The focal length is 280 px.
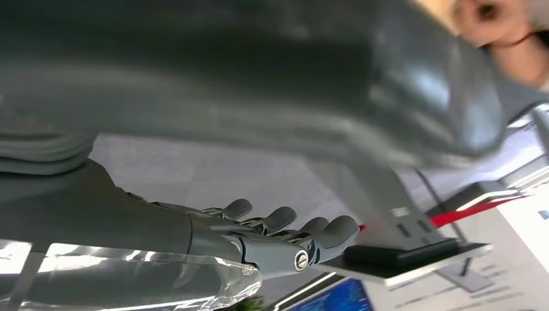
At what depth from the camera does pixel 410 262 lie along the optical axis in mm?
786

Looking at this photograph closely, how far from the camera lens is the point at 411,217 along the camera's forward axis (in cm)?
91.7

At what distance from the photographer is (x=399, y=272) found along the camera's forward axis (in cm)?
74.6

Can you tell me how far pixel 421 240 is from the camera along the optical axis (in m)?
0.86

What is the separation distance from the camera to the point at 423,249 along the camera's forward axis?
0.84m

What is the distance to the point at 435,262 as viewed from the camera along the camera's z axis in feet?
2.68

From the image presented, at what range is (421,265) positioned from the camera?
0.79 m

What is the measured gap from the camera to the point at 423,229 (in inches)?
35.35

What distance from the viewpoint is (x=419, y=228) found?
2.932 feet
